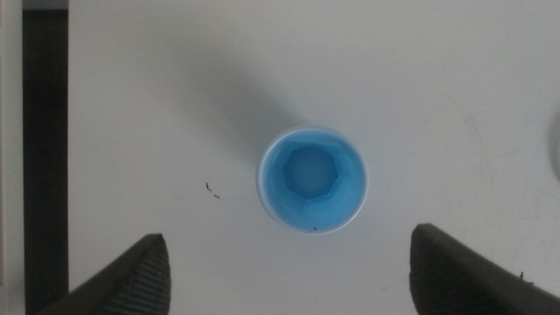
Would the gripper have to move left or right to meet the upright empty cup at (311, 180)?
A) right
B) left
A) right

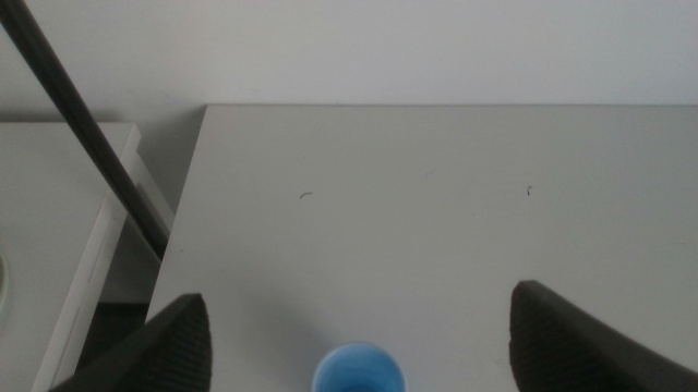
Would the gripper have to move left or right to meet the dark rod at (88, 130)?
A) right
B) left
B) left

